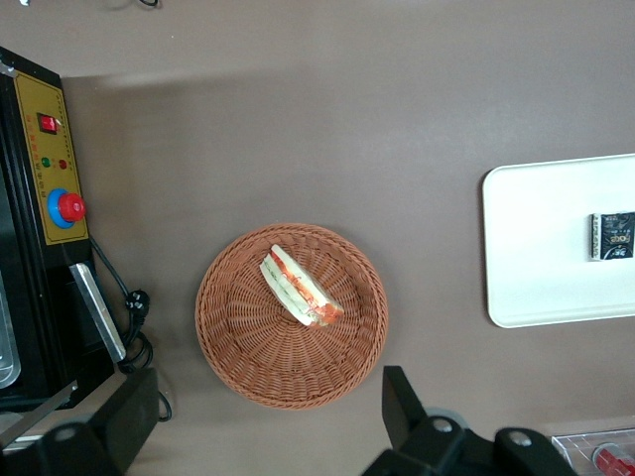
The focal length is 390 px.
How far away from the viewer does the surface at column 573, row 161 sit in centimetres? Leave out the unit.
60.8

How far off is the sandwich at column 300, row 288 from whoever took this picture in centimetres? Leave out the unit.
53.2

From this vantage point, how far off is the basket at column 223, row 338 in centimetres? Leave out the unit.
61.8

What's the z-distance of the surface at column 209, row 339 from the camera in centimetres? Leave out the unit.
59.5

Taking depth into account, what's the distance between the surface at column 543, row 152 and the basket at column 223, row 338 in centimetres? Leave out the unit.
59.1

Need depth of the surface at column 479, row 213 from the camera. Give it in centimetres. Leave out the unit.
61.9

